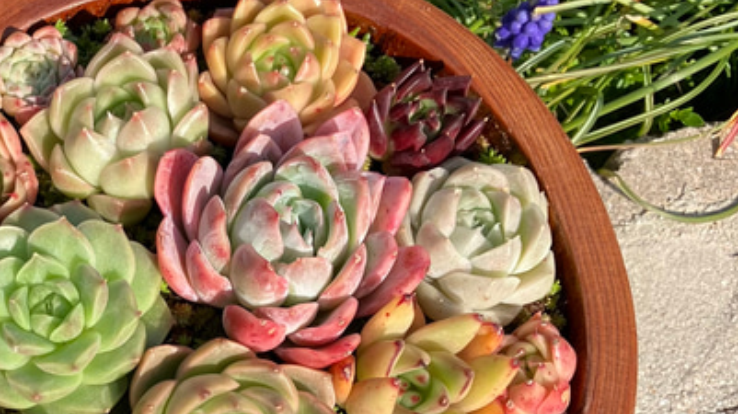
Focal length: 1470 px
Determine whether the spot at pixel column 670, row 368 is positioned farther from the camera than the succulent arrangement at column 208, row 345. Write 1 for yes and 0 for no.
1
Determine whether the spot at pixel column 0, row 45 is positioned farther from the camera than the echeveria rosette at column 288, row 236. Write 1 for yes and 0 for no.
1
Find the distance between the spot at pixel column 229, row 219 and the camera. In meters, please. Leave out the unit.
0.408
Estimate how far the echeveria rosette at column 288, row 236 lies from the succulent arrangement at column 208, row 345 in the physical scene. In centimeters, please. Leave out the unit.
3.7
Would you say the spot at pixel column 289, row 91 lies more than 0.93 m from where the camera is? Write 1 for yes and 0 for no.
0
